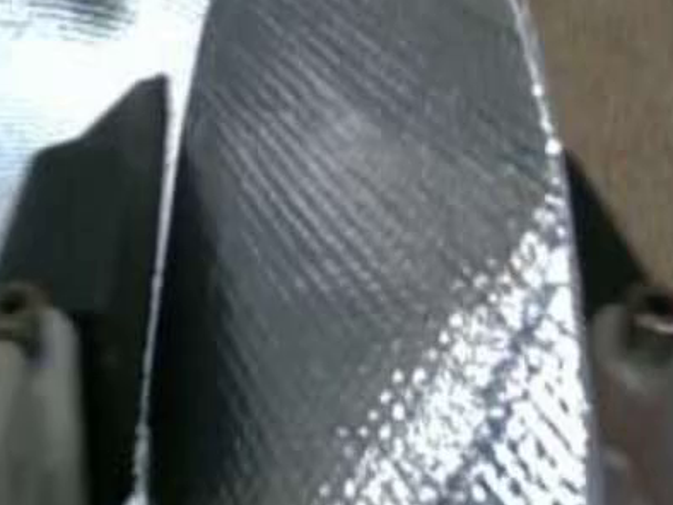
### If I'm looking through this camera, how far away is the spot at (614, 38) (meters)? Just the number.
0.488

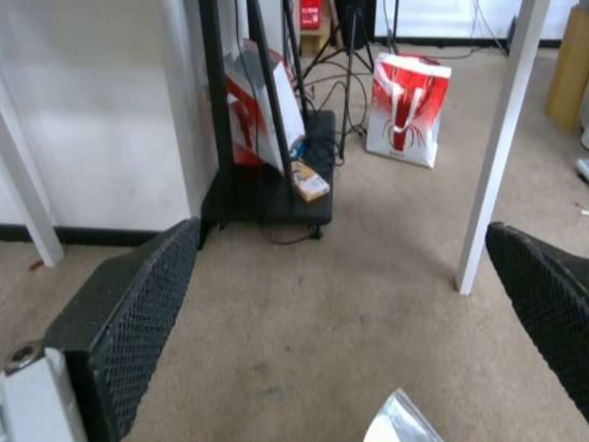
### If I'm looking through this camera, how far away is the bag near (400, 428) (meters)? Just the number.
0.416

